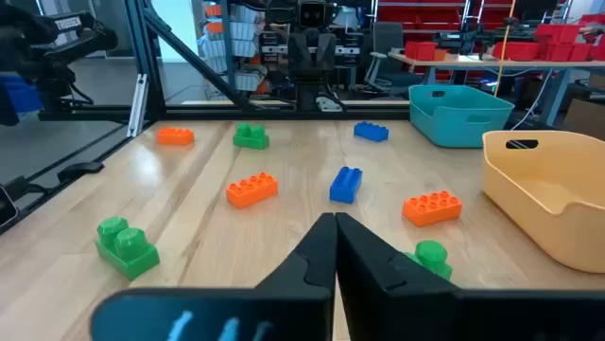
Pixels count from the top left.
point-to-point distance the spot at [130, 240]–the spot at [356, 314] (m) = 0.274
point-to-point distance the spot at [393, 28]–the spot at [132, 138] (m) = 3.100
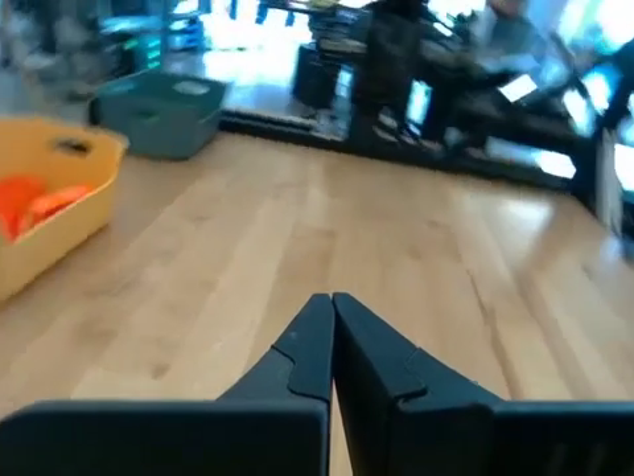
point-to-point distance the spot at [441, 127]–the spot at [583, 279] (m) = 0.550
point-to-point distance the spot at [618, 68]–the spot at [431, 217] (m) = 0.370
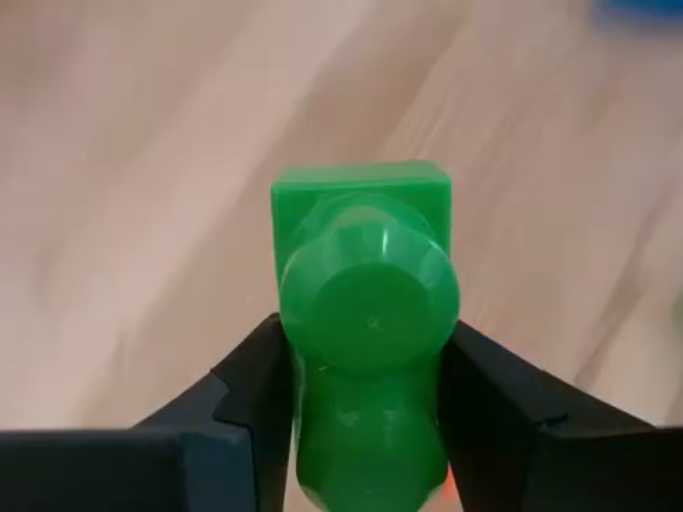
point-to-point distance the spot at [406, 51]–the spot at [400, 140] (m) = 0.053
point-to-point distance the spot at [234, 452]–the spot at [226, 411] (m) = 0.009
